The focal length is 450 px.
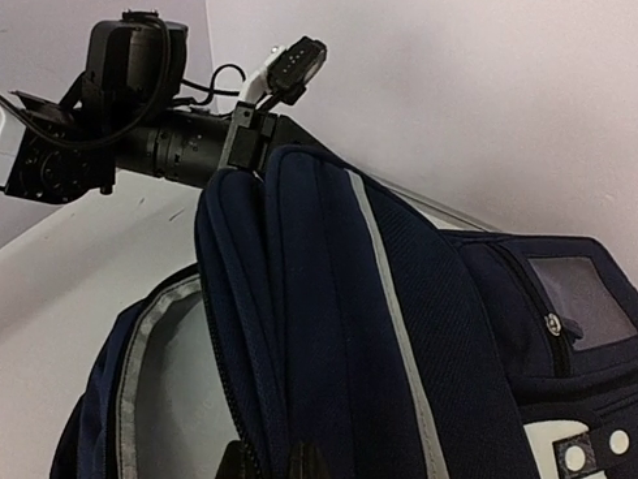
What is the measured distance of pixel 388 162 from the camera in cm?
59.8

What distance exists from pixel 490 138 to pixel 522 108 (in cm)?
5.7

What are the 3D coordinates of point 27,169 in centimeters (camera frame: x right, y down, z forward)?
(-18.9, -4.5, 24.8)

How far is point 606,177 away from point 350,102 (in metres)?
0.34

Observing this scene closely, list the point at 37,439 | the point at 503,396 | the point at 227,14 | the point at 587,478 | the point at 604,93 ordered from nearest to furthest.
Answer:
the point at 503,396 → the point at 587,478 → the point at 37,439 → the point at 604,93 → the point at 227,14

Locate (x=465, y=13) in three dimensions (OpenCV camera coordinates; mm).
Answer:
(159, -239, 421)

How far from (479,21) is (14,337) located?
59.1 centimetres

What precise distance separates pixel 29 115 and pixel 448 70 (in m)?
0.42

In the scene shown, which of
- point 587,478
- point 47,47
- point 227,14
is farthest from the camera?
point 227,14

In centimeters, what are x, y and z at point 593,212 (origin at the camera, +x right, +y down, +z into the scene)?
(31.6, -2.9, 45.2)

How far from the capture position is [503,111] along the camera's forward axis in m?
0.46

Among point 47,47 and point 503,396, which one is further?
point 47,47

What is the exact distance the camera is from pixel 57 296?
431 millimetres

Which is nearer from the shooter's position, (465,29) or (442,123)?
(465,29)

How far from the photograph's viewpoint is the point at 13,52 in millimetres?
420

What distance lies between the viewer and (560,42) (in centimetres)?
37.7

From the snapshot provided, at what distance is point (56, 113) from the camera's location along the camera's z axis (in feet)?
0.89

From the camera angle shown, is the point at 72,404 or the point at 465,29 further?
the point at 465,29

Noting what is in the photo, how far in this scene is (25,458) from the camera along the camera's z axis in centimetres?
29.2

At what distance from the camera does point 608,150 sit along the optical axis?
1.323ft

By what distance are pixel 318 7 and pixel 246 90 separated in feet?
0.90

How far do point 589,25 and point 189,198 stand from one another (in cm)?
50.6

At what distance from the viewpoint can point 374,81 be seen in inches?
21.27
